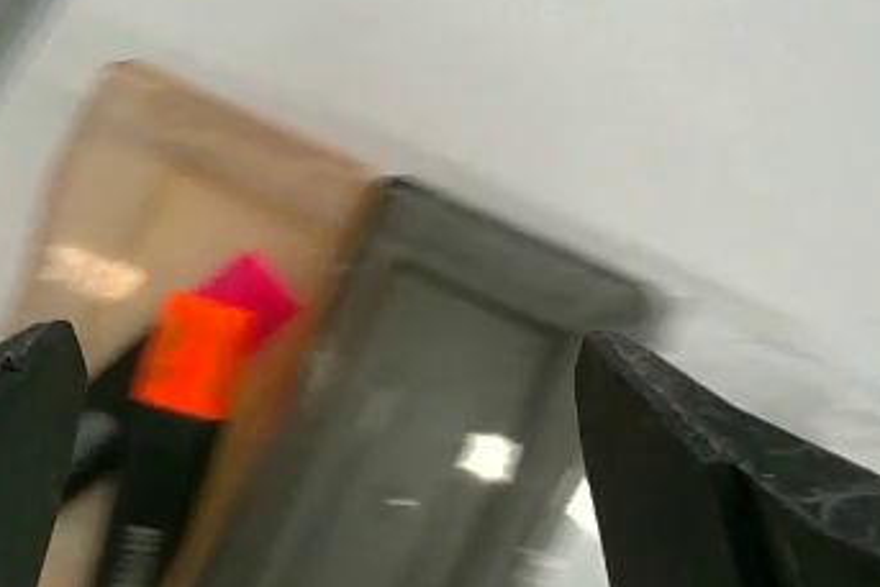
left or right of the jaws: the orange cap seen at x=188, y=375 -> Left
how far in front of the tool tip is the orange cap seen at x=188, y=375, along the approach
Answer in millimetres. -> 74 millimetres
